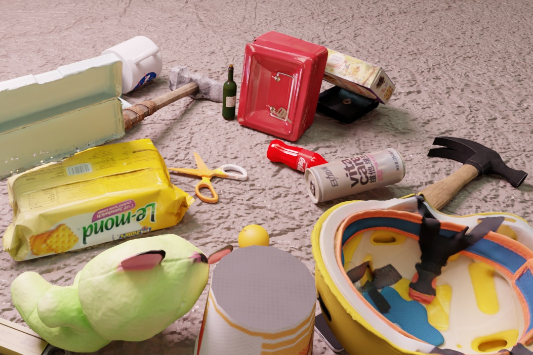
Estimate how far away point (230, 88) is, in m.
0.828
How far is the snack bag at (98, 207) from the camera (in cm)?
64.5
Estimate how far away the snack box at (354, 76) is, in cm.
84.2
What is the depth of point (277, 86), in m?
0.766
